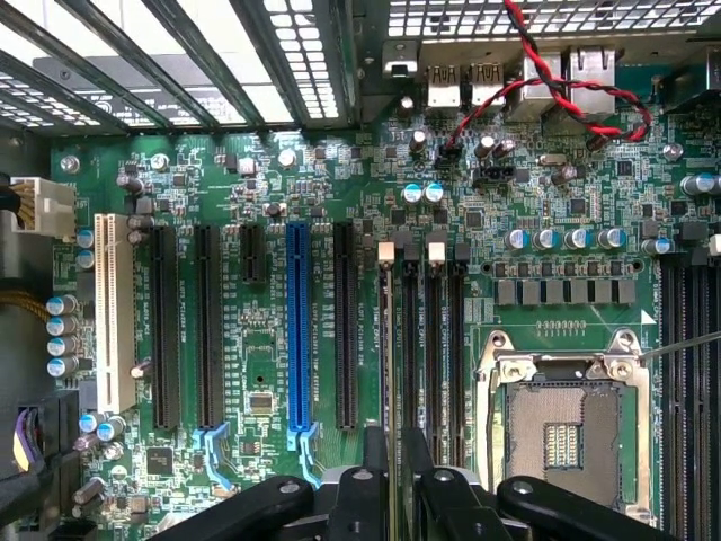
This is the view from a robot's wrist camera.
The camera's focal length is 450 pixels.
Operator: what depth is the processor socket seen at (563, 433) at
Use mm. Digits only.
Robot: 195
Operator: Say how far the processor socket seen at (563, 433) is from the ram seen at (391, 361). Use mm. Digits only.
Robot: 83
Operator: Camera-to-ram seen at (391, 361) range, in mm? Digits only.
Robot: 194
